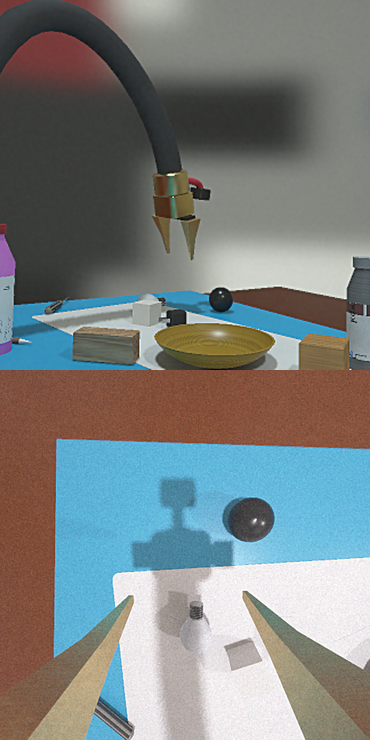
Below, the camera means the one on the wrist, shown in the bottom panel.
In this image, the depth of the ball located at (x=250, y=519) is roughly 16.4 centimeters.
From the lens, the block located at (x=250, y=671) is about 19.1 centimeters away.
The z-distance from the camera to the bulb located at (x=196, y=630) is 19.5 centimeters.
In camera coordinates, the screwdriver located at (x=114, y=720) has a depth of 24.4 centimeters.
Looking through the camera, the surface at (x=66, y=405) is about 102.4 centimeters away.
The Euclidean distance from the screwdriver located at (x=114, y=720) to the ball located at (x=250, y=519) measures 31.8 centimeters.
